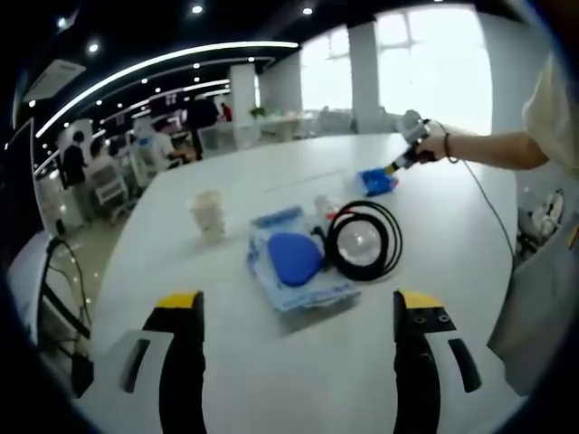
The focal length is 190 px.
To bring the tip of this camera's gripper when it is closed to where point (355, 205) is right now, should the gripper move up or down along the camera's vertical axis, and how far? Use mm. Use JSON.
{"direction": "up", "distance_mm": 59}

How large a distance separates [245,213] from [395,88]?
110.33 inches

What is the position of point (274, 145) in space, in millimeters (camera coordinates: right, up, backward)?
(-127, 384, -1049)

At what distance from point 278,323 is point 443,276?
9.72 inches

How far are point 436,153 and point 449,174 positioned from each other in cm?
37.7

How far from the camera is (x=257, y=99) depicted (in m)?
5.241

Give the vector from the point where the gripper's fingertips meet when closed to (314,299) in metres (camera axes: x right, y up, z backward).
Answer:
(0.022, -0.046, -0.071)

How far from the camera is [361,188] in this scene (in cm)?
45.6

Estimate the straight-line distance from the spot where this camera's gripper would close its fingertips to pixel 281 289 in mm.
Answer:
113

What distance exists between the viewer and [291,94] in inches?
172.83

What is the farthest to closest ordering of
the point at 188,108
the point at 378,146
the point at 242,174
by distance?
the point at 188,108 > the point at 378,146 > the point at 242,174

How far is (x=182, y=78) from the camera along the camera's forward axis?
12.930 ft

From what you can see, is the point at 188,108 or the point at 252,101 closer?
the point at 188,108

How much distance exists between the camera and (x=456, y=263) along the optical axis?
9.04 inches

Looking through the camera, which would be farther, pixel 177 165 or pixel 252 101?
pixel 252 101

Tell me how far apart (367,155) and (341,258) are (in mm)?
674

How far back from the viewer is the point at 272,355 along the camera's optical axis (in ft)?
0.517

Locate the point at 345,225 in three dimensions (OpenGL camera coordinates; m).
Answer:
(0.066, -0.018, -0.257)

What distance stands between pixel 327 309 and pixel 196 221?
248 millimetres

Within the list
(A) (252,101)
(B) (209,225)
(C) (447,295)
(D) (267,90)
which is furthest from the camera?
(D) (267,90)

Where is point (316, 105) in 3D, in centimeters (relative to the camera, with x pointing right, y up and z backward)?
(43.0, 237.5, -379.2)

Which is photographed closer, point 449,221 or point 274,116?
point 449,221

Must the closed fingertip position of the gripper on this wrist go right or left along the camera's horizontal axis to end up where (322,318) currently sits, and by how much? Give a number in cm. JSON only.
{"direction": "right", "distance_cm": 3.2}

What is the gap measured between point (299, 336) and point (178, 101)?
3.251m

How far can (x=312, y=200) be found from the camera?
44.3 centimetres

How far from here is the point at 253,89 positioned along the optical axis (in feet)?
15.325

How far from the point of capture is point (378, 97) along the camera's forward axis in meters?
2.335
